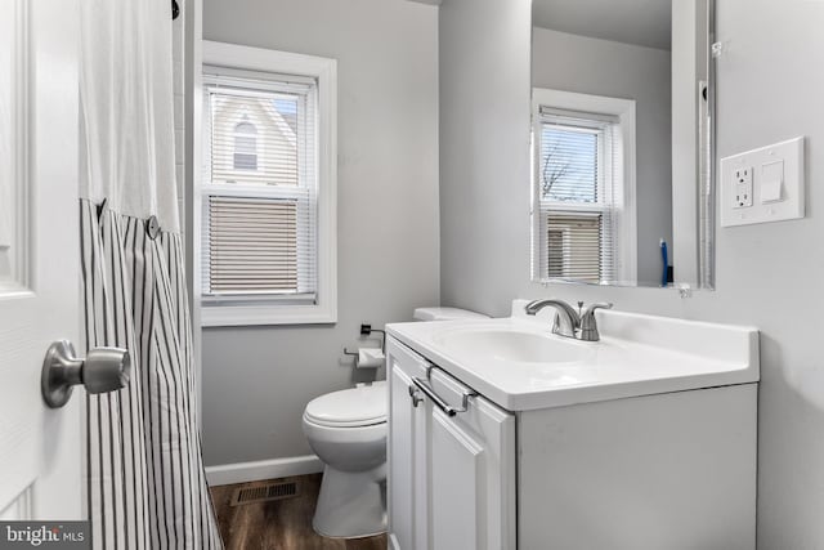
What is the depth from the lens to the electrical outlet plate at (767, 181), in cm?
76.8
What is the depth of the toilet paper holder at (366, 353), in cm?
216.8
